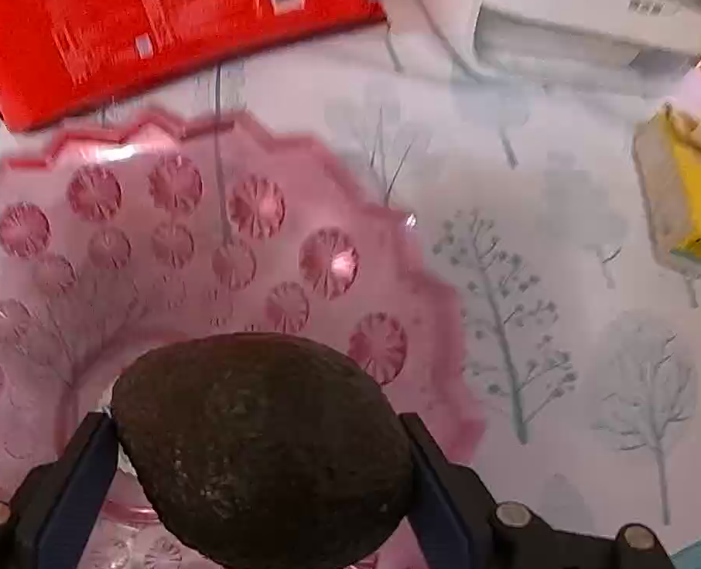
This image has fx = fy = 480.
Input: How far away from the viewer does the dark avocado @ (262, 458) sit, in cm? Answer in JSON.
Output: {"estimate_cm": 8.2}
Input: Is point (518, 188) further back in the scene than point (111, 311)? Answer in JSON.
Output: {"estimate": true}
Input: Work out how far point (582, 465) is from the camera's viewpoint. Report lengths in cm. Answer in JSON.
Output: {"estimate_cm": 21.7}
